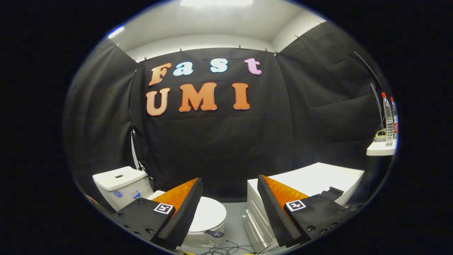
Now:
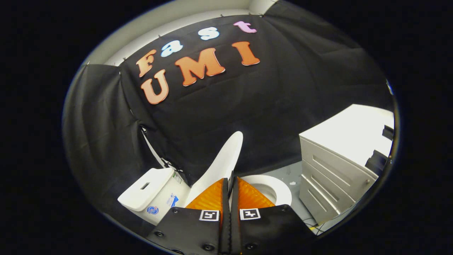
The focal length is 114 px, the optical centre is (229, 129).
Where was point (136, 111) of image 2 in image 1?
[133, 113]
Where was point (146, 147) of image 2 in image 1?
[129, 146]
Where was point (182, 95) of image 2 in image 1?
[175, 118]
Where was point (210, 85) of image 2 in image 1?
[200, 118]
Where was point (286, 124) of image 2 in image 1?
[253, 168]
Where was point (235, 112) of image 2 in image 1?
[212, 146]
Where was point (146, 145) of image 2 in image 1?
[130, 145]
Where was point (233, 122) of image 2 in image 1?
[208, 155]
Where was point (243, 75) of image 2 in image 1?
[230, 117]
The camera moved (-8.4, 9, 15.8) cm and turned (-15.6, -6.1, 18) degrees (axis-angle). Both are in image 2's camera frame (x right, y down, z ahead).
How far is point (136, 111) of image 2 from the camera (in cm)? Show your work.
In image 1: (133, 113)
Lens distortion: too large to triangulate
Estimated depth ~ 92.2 cm
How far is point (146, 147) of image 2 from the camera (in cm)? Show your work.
In image 1: (129, 146)
Lens distortion: too large to triangulate
Estimated depth ~ 109.6 cm
